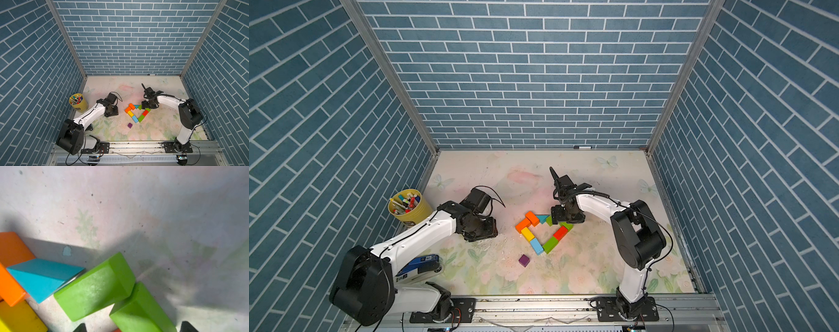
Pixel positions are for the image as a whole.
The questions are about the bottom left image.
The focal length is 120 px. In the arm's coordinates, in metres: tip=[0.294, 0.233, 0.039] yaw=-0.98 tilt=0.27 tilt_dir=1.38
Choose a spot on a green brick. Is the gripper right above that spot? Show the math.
Green brick: pixel (143, 325)
Where the gripper would land: (131, 325)
Gap right in the picture ≈ 0.011 m
Gap up in the picture ≈ 0.004 m
Picture right, in the arm's axes = (cos(yaw), sin(yaw)) = (cos(-0.98), sin(-0.98)) = (0.557, -0.830)
Picture up, in the arm's axes = (-sin(yaw), cos(yaw)) = (0.830, 0.557)
Move = gap right · picture right + gap up · picture up = 0.011 · (0.557, -0.830) + 0.004 · (0.830, 0.557) = (0.009, -0.007) m
Goal = tip + move = (0.294, 0.233) + (0.009, -0.007) = (0.303, 0.226) m
Length of the move = √(0.009² + (-0.007)²) = 0.011 m
Lined up (within 0.02 m)? 0.011 < 0.02, so yes
